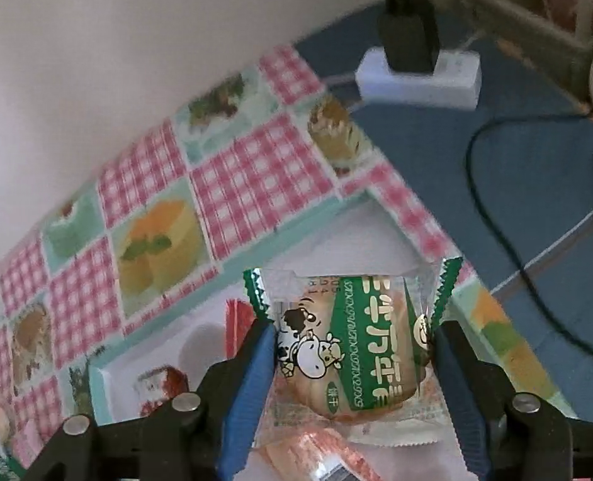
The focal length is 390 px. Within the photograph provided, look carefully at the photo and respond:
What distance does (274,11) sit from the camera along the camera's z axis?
0.414 metres

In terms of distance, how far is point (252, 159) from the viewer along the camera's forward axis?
37.6cm

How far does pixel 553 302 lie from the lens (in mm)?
210

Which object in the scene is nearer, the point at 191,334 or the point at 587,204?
the point at 587,204

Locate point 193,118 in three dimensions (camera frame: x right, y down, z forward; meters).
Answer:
(-0.123, -0.140, 0.426)

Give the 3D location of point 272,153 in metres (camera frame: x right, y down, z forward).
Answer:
(-0.024, -0.084, 0.369)

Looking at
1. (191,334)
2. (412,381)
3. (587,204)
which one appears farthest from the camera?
(191,334)

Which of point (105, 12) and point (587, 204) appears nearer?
point (587, 204)

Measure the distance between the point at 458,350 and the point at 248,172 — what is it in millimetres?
307

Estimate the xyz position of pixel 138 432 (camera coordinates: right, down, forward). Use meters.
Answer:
(-0.036, 0.042, 0.074)

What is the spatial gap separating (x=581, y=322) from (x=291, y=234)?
0.213 metres

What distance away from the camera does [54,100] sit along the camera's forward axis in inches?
15.38

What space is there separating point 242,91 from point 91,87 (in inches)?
7.60

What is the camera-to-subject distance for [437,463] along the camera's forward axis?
19.5 cm

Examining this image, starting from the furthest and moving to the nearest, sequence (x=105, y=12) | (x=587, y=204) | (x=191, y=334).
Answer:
1. (x=105, y=12)
2. (x=191, y=334)
3. (x=587, y=204)

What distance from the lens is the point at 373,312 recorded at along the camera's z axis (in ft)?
0.387

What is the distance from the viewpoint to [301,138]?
0.363 metres

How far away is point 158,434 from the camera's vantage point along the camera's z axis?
68 mm

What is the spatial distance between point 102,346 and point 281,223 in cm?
22.3

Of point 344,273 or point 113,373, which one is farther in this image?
point 113,373

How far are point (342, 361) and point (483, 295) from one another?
16.2 centimetres

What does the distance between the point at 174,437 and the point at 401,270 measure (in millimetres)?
217

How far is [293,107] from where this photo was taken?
1.263ft
